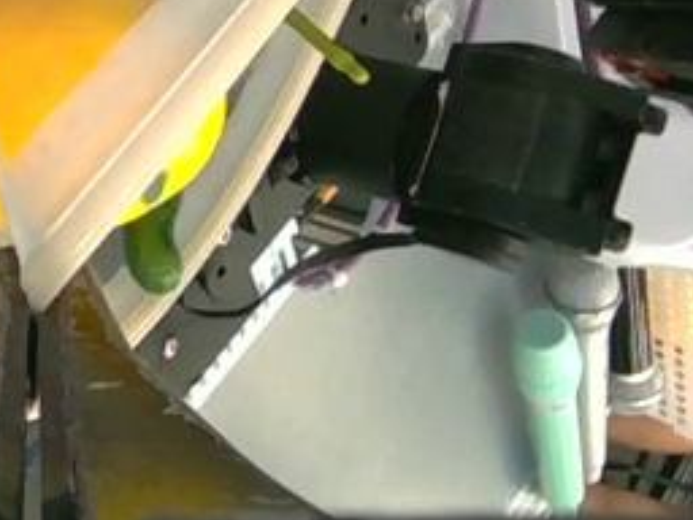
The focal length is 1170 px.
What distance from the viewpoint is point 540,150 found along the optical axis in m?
0.479

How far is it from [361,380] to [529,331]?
0.172m

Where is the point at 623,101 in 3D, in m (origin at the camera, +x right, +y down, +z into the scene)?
(0.103, -0.062, 0.486)

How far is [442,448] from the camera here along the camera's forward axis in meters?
0.824

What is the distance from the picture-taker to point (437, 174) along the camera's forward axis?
48.9 centimetres

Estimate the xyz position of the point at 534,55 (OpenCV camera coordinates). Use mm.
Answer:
(72, -82, 490)

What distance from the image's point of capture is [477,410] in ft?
2.801

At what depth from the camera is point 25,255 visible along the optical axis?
12.8cm

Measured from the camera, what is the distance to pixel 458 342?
0.801 meters

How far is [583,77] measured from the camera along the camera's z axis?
484 mm

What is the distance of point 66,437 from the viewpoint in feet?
0.281

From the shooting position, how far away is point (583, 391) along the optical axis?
872mm

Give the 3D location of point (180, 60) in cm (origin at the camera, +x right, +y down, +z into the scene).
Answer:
(-2.1, -2.5, 14.5)

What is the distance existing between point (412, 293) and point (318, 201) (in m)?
0.141
